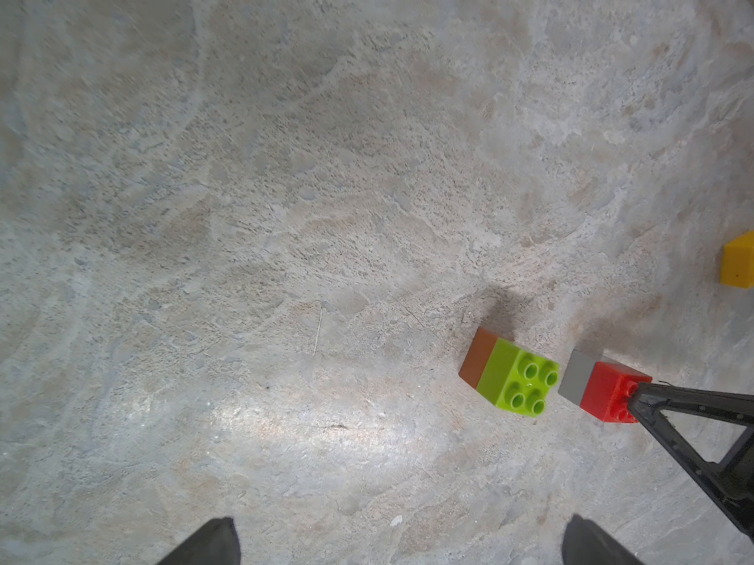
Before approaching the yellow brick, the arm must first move 25.7 cm to the right and 1.3 cm up.
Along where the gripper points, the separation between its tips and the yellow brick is 18.9 cm.
